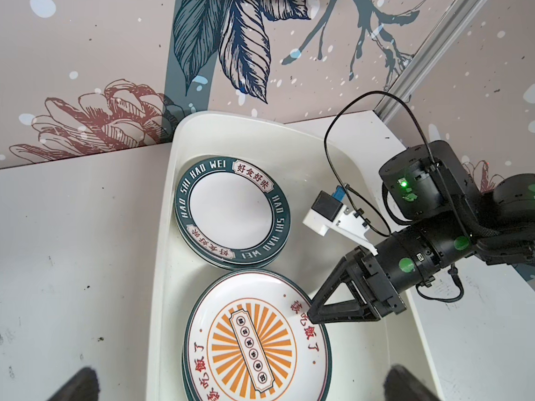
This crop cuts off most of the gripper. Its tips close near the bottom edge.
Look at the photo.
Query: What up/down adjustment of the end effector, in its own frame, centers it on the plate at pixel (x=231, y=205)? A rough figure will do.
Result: The gripper should go 6 inches down.
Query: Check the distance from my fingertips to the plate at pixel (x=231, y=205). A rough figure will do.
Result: Close to 16 inches.
